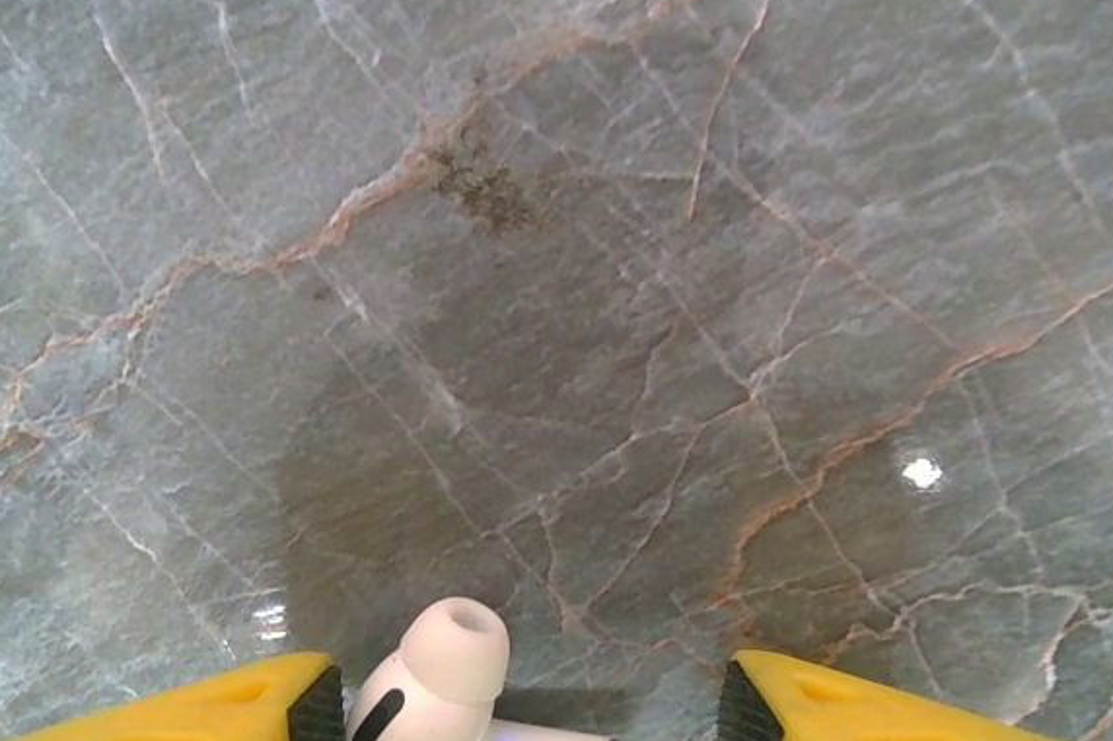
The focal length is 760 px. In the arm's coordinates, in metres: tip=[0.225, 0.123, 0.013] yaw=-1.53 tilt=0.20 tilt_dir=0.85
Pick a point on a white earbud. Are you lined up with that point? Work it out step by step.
White earbud: at (425, 714)
Spot straight below the gripper: (532, 677)
Offset right in the picture ≈ -0.010 m
Offset up in the picture ≈ 0.001 m
Picture right, in the arm's axes = (cos(yaw), sin(yaw)) = (cos(-1.53), sin(-1.53)) = (0.041, -0.999)
Picture up, in the arm's axes = (-sin(yaw), cos(yaw)) = (0.999, 0.041)
Move = offset right × picture right + offset up × picture up = -0.010 × (0.041, -0.999) + 0.001 × (0.999, 0.041) = (0.001, 0.010) m
Target = tip + move = (0.225, 0.123) + (0.001, 0.010) = (0.226, 0.133) m
Length of the move = √(0.001² + 0.010²) = 0.010 m
Lined up (within 0.02 m)? 0.010 < 0.02, so yes
